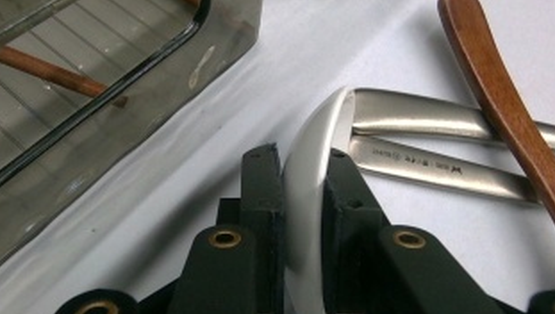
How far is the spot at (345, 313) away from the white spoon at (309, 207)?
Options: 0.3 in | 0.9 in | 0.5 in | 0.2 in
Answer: 0.9 in
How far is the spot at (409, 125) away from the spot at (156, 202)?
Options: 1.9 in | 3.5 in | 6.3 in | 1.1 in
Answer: 3.5 in
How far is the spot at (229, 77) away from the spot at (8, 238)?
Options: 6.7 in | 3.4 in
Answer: 3.4 in
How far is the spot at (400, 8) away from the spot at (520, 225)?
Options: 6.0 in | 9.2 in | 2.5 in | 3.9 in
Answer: 3.9 in
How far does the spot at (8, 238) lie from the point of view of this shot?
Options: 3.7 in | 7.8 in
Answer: 3.7 in
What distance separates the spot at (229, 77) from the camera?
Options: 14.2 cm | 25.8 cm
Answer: 14.2 cm
